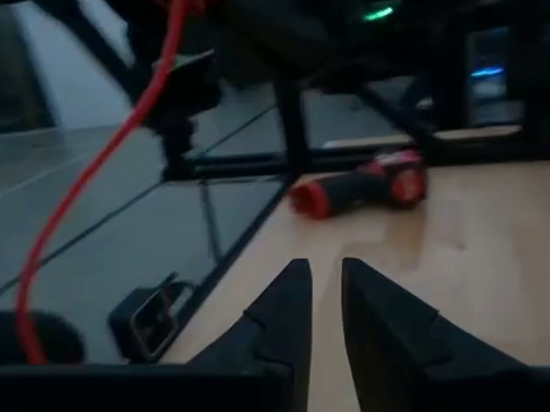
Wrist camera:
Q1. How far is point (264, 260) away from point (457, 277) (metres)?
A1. roughly 0.202 metres

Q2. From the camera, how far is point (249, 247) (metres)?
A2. roughly 0.515 metres

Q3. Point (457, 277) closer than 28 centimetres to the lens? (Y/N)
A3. N

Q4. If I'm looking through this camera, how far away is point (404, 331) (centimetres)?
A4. roughly 6.7 centimetres

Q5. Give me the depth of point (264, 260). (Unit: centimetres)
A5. roughly 48.3 centimetres

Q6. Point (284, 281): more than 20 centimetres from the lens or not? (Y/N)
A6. N

